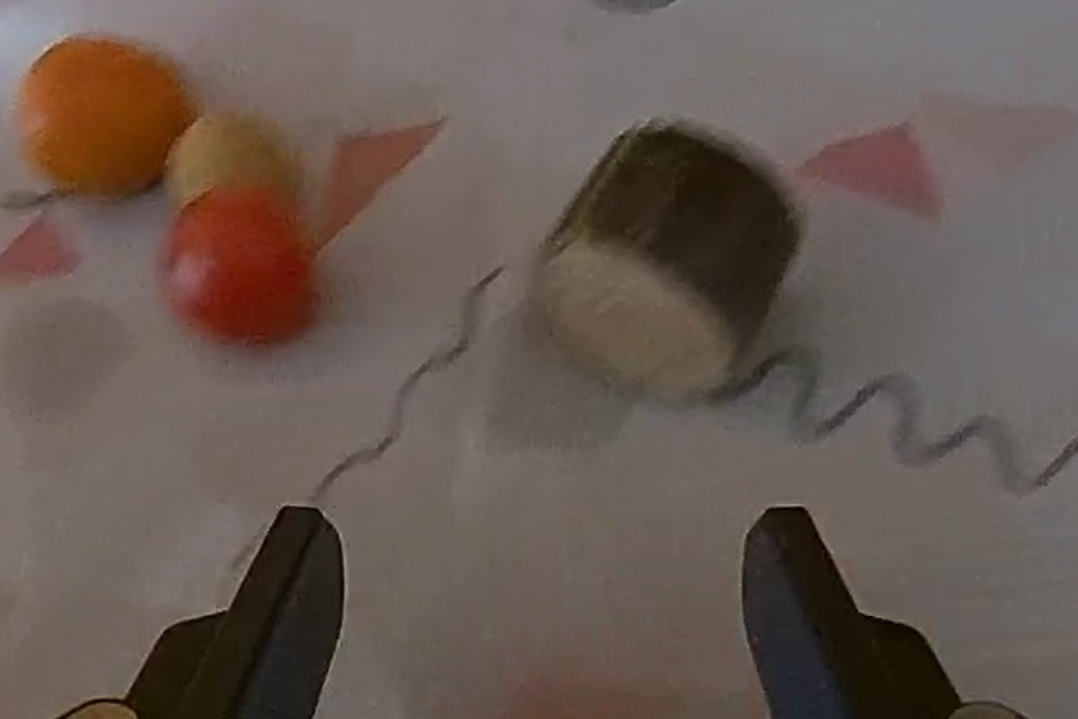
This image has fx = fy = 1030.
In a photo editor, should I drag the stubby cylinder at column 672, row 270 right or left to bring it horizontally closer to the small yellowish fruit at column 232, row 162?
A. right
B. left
B. left
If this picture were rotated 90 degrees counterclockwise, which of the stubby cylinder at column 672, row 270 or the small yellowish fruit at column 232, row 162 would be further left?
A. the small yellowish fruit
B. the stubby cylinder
A. the small yellowish fruit
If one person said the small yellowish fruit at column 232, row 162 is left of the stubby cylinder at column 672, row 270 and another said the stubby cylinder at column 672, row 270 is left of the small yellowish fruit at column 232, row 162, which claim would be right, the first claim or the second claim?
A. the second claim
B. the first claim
B. the first claim
